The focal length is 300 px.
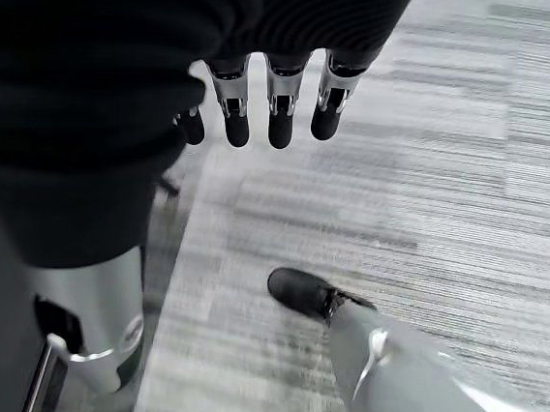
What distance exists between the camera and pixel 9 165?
0.050 metres

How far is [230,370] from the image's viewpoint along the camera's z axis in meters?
0.525

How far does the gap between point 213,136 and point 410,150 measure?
1.286 ft

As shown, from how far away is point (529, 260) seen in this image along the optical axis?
0.535 m

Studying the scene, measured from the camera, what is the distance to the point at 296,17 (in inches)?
2.86

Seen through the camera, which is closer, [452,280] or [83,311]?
[83,311]

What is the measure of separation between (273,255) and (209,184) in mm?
198

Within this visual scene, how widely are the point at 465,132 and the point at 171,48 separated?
67.0cm

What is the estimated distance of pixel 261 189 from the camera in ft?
2.001

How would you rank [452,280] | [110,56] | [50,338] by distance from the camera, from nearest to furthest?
[110,56] < [50,338] < [452,280]

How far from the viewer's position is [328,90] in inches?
5.94

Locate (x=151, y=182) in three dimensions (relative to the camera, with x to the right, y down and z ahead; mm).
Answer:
(-29, -6, 70)

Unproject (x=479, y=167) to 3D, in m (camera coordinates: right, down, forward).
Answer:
(0.367, -0.068, 0.583)

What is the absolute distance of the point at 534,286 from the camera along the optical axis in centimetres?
52.4

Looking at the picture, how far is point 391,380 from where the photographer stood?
186 millimetres

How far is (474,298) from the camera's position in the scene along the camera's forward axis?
1.725ft

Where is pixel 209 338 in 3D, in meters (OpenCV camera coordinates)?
(-0.118, 0.241, 0.541)

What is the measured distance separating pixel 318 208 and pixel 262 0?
0.533 metres

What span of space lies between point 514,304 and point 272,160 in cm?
47.8

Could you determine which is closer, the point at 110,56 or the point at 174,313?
the point at 110,56

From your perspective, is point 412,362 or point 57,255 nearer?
point 57,255

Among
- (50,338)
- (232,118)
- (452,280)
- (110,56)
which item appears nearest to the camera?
(110,56)

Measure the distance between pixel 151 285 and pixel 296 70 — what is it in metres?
0.539
